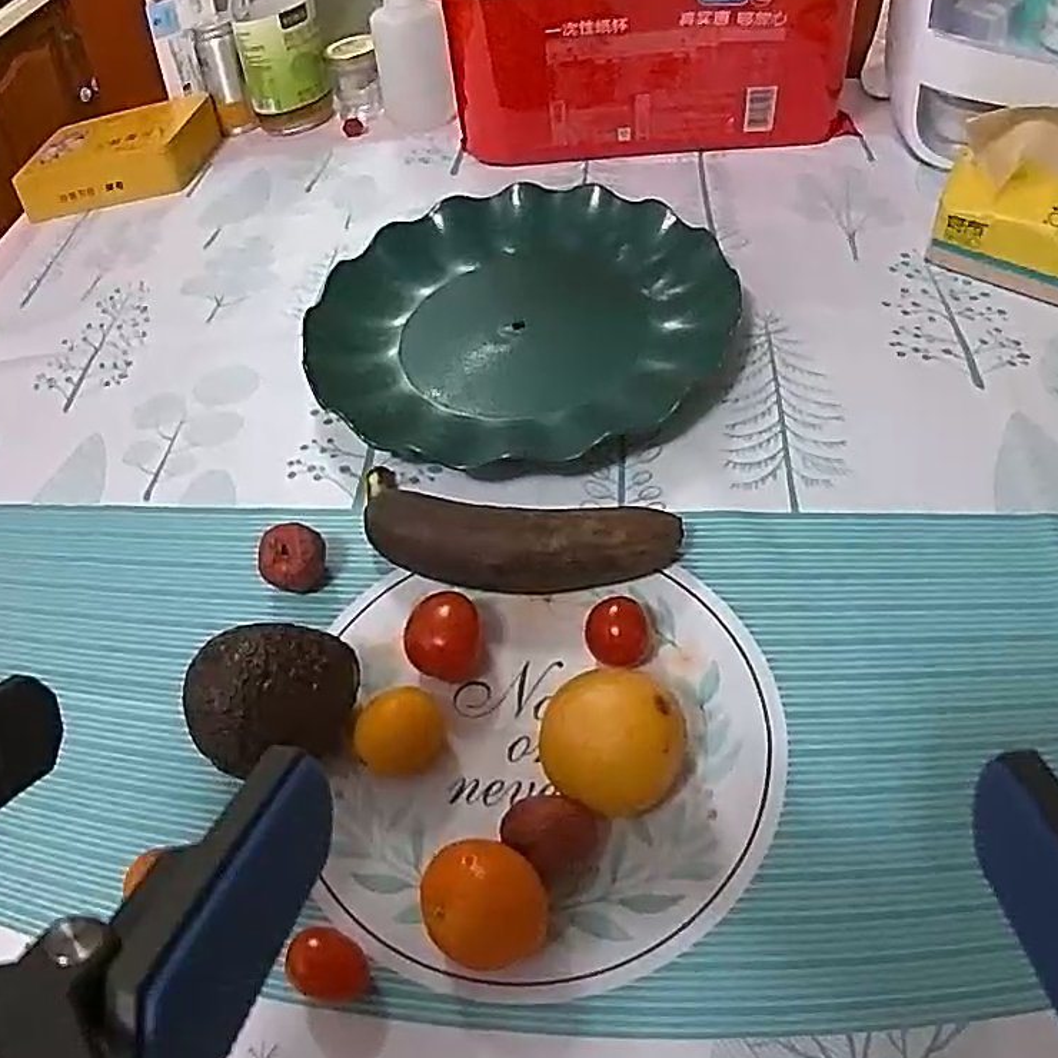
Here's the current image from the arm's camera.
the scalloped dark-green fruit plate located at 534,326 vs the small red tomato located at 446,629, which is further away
scalloped dark-green fruit plate

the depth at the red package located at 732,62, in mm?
547

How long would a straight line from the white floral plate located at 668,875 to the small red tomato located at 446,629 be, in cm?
12.7

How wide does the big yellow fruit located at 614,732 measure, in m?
0.050

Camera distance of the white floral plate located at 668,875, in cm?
29.8

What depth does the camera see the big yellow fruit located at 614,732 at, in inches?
11.3

